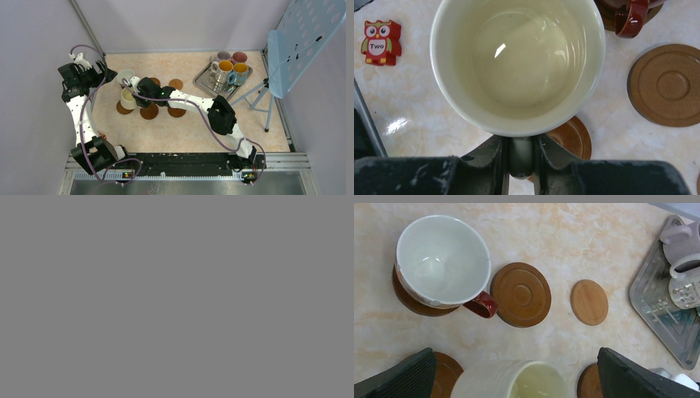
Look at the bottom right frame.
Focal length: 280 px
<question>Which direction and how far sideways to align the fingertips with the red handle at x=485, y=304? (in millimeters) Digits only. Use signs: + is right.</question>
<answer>-39</answer>
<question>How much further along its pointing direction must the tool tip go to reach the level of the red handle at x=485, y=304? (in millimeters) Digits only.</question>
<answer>161</answer>
